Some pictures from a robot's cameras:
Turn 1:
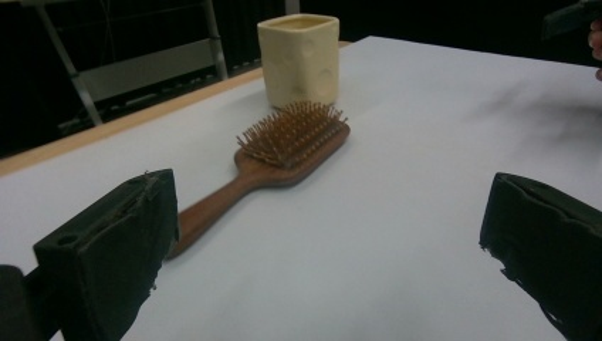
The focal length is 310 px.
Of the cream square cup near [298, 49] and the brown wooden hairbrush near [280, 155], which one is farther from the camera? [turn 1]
Depth comparison of the brown wooden hairbrush near [280, 155] and the cream square cup near [298, 49]: the farther is the cream square cup.
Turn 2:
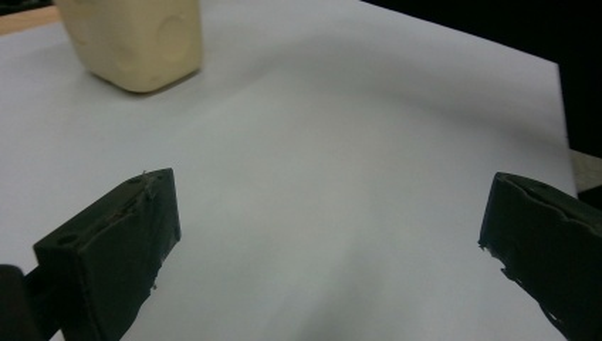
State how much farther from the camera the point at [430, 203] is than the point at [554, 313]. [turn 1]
The extra depth of the point at [430, 203] over the point at [554, 313] is 8.0 inches.
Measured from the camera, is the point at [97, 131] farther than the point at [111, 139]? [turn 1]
yes
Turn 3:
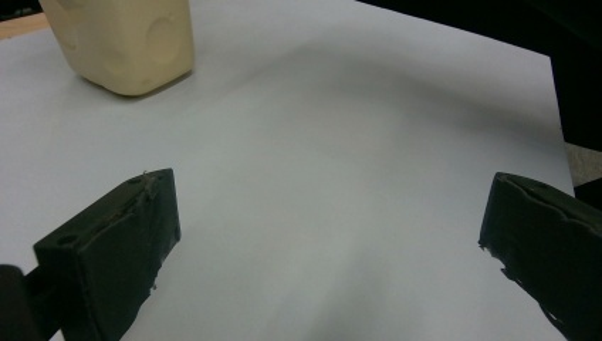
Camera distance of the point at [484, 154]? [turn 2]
Measured from the camera, the point at [484, 154] is 10.2 inches away.
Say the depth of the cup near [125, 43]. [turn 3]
The cup near [125, 43] lies at roughly 8.5 inches from the camera.
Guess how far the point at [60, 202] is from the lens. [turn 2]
The camera is separated from the point at [60, 202] by 6.8 inches.
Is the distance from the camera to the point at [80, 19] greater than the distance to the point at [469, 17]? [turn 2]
no
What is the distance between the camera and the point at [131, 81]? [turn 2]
Measured from the camera, the point at [131, 81] is 9.4 inches away.
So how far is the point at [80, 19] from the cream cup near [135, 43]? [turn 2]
The distance of the point at [80, 19] from the cream cup near [135, 43] is about 1.7 inches.
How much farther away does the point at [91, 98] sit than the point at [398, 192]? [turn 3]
The additional distance from the camera to the point at [91, 98], beyond the point at [398, 192], is 1.3 inches.
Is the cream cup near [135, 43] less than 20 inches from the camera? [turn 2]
yes
